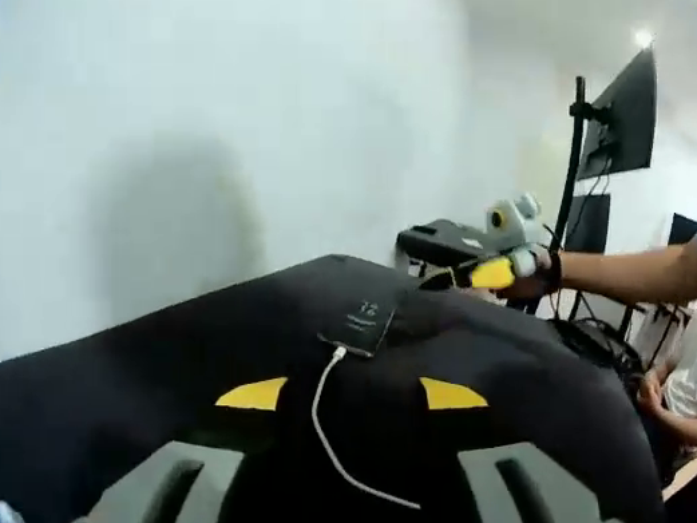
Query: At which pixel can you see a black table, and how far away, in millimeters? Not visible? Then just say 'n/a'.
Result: <158, 363>, 226 millimetres
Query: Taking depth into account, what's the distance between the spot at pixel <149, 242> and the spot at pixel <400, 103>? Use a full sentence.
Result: The real-world distance between the spot at pixel <149, 242> and the spot at pixel <400, 103> is approximately 782 millimetres.
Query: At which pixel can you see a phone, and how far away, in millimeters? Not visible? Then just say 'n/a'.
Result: <360, 327>, 376 millimetres
